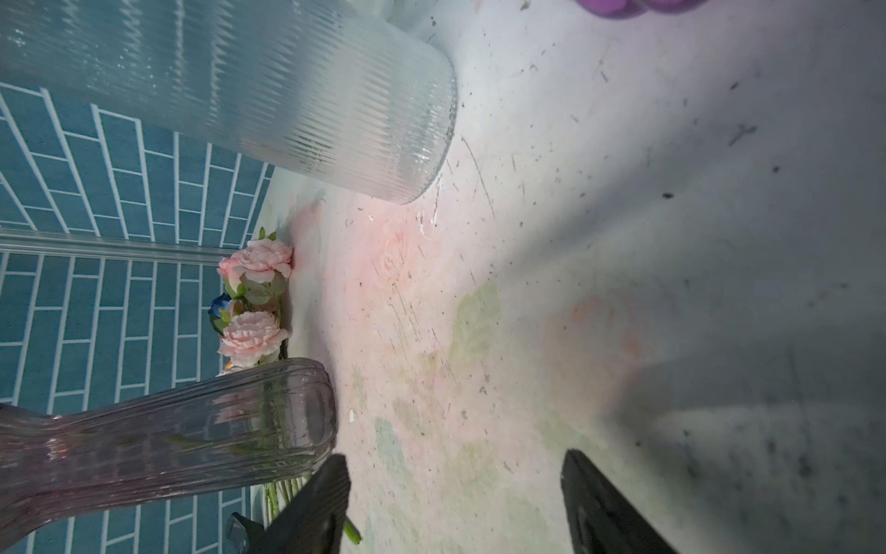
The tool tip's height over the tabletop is 2.0 in.
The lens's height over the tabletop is 4.4 in.
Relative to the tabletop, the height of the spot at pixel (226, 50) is 4.1 in.
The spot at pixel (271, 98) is 3.4 in above the tabletop.
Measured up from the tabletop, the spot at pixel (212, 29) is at 4.2 in.
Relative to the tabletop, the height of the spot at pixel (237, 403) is 3.0 in.
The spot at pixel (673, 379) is 0.0 in above the tabletop.
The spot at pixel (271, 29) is 3.5 in above the tabletop.
